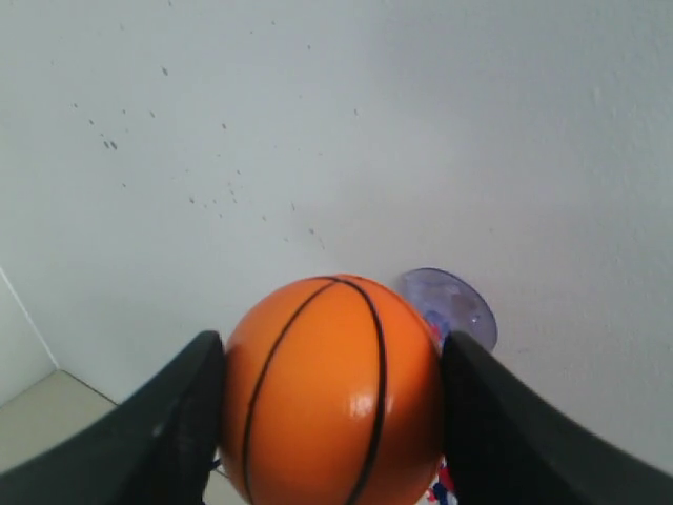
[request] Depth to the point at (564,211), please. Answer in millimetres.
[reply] 149
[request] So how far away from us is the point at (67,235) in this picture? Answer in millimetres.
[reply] 451
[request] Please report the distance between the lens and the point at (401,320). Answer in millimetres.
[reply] 111
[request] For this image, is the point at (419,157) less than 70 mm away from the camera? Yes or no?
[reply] no
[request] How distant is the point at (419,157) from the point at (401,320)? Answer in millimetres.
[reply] 77
